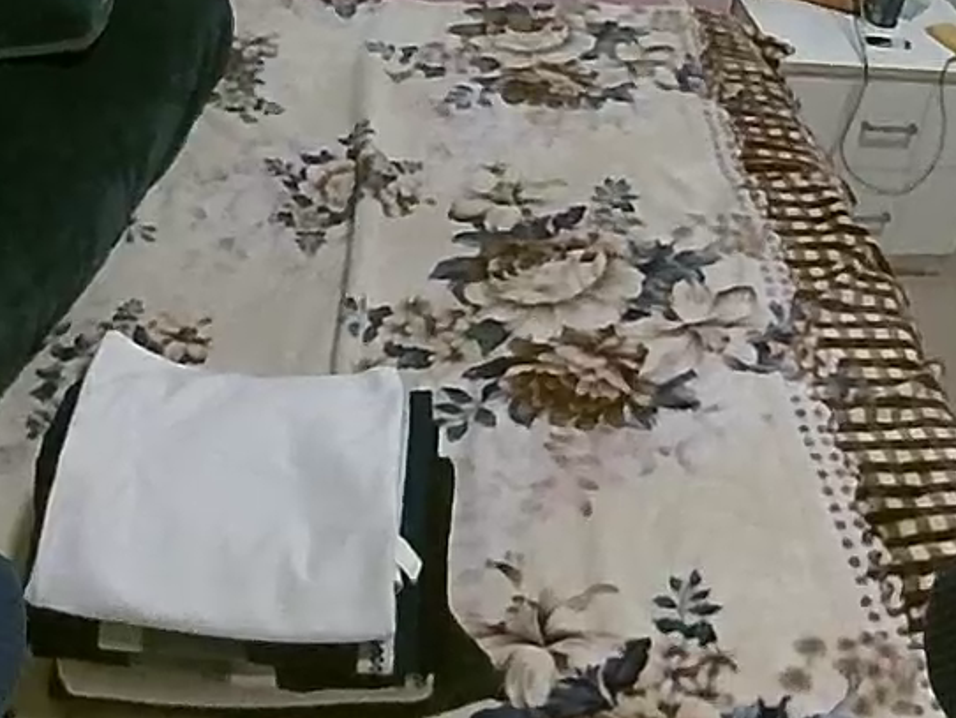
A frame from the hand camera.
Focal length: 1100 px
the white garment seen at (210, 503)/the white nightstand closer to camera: the white garment
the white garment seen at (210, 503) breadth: 0.219 metres
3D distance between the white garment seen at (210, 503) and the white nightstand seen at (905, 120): 1.369 metres
